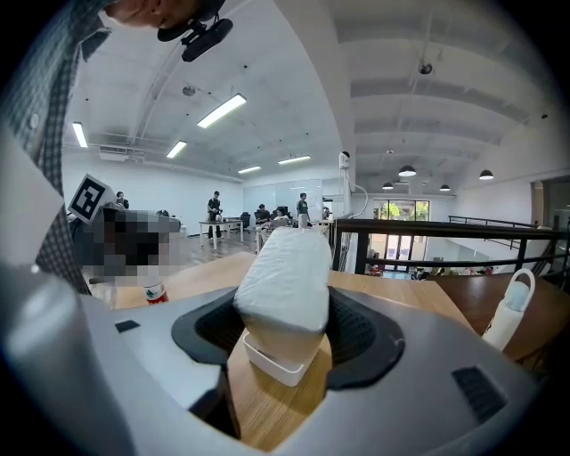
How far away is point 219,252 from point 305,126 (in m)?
4.362

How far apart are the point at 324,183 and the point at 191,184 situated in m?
5.505

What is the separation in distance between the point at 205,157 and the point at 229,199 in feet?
7.304

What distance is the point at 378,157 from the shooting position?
169.12 inches

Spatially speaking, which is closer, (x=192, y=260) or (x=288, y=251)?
(x=288, y=251)

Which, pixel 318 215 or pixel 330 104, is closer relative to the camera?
pixel 330 104

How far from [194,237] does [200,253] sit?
91.60 inches

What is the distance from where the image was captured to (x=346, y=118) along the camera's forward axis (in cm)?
125.1

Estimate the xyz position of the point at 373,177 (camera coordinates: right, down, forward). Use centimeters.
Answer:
(389.6, -204.1, 505.8)

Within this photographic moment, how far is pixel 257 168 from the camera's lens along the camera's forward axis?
18.937 feet

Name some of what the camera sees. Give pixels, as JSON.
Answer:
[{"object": "tissue pack", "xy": [285, 280]}, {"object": "holder", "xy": [277, 361]}]

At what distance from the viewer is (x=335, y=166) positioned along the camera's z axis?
485.9 cm

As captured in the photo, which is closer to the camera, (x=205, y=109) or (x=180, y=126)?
(x=205, y=109)

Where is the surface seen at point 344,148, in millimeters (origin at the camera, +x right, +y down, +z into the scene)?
(1044, -1325, 2042)

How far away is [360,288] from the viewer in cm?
47.6

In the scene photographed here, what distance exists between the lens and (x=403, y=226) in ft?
1.923

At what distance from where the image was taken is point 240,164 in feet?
19.732

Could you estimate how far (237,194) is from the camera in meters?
6.406
